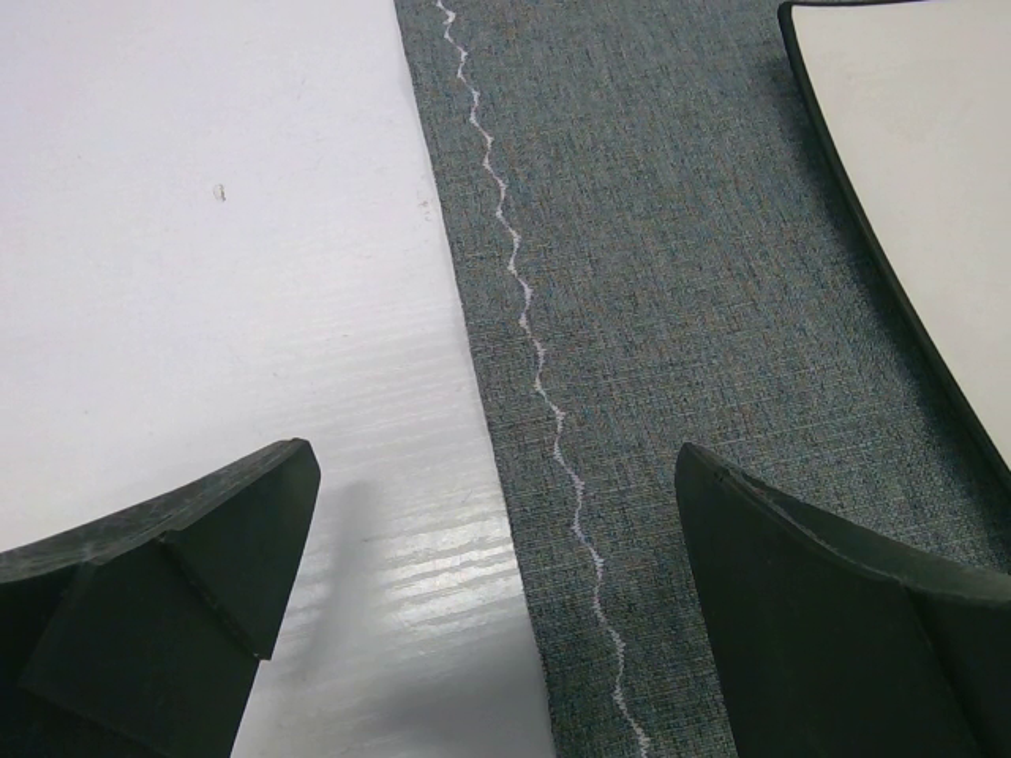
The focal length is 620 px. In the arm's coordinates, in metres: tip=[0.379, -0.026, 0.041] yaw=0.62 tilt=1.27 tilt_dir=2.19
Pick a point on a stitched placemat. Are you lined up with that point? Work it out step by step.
Stitched placemat: at (668, 280)
Going straight down, the gripper lands at: (496, 482)
Error right in the image: about 0.055 m
Error up in the image: about 0.069 m
Image right, in the arm's axes = (cos(yaw), sin(yaw)) = (cos(0.62), sin(0.62)) = (0.814, 0.581)
Image up, in the arm's axes = (-sin(yaw), cos(yaw)) = (-0.581, 0.814)
Move = error right * image right + error up * image up = 0.055 * (0.814, 0.581) + 0.069 * (-0.581, 0.814) = (0.005, 0.088) m
Target = tip + move = (0.379, -0.026) + (0.005, 0.088) = (0.384, 0.062) m
Length of the move = sqrt(0.005^2 + 0.088^2) = 0.088 m
Lined up (within 0.02 m)? 0.088 >= 0.02, so no
